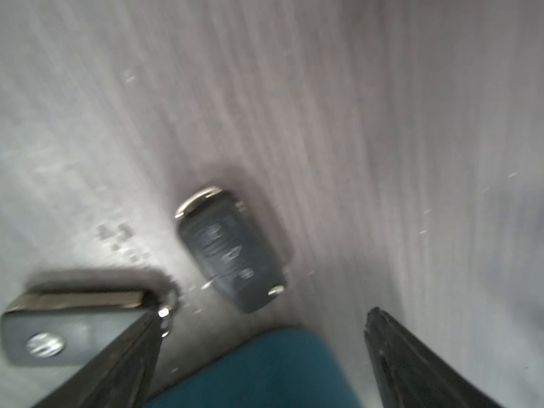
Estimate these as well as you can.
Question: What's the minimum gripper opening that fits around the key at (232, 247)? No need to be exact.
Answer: 4 centimeters

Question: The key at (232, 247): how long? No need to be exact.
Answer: 7 centimeters

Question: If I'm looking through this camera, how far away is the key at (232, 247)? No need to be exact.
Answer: 11 centimeters

